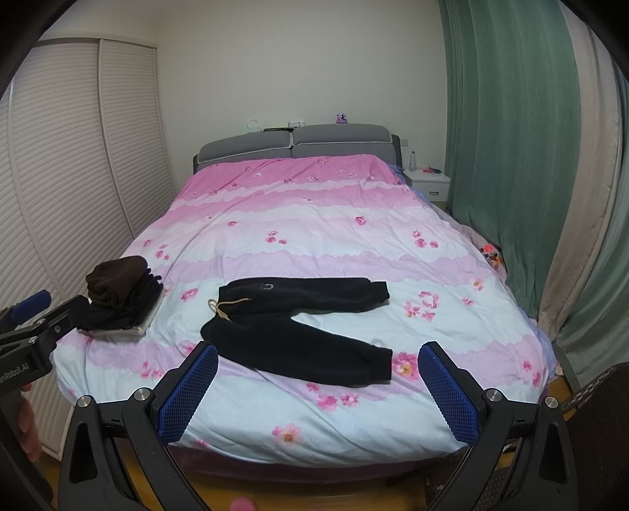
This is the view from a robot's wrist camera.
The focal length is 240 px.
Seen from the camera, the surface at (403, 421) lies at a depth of 40.6 cm.
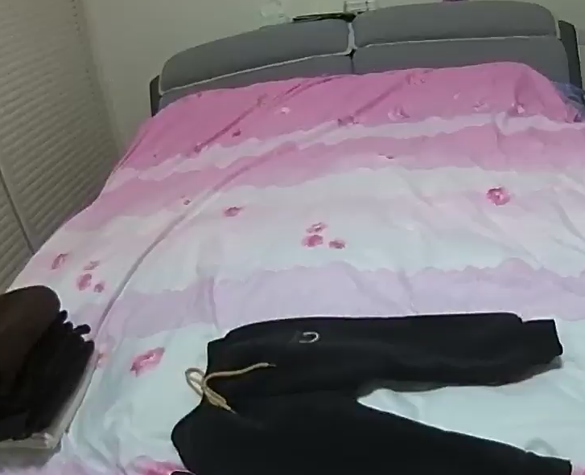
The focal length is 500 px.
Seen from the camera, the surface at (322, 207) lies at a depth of 106.7 cm.
